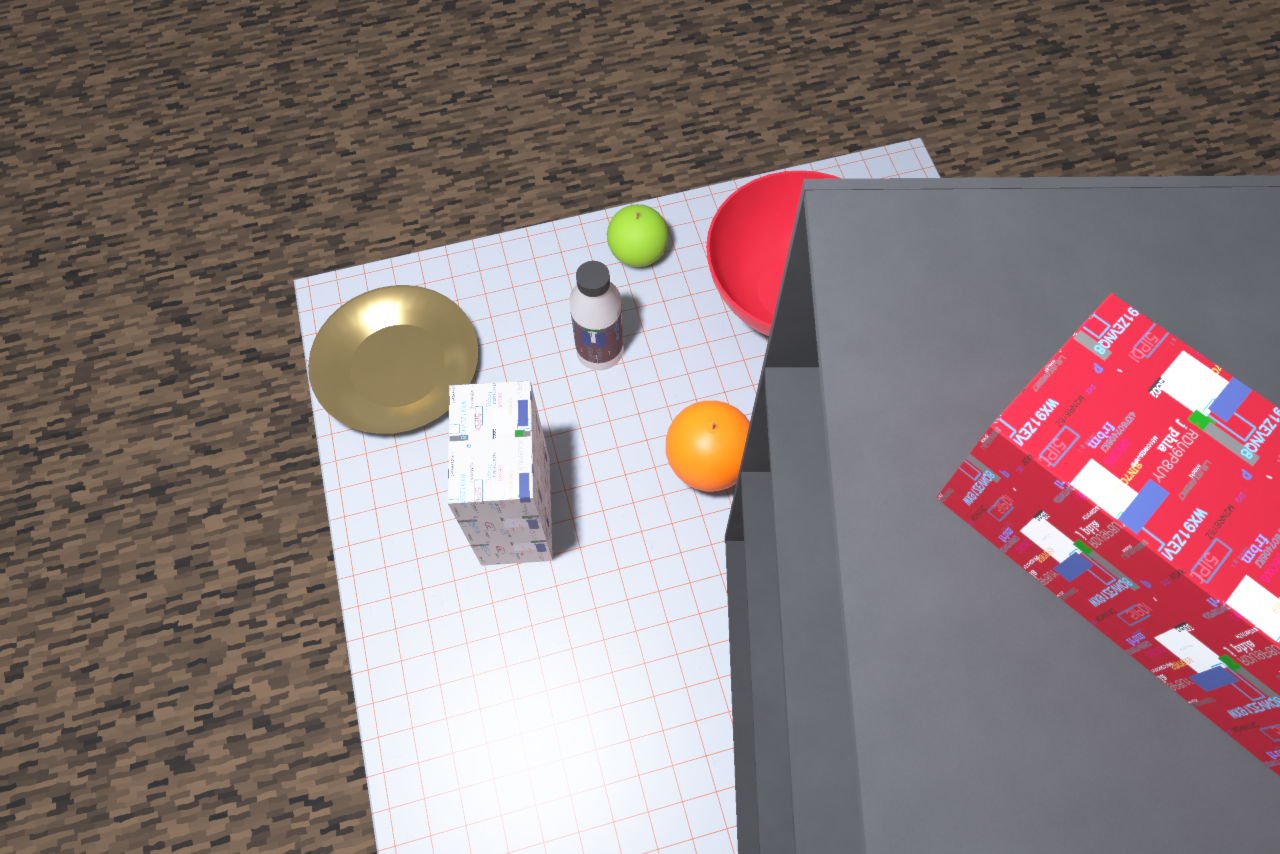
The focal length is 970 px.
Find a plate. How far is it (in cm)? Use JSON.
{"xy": [392, 358], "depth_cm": 97.4}
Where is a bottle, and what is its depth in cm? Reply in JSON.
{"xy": [596, 317], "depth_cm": 88.2}
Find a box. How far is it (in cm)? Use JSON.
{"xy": [499, 472], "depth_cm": 74.8}
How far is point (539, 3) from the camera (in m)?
2.048
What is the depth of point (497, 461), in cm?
75.2
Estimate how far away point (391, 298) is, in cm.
98.9
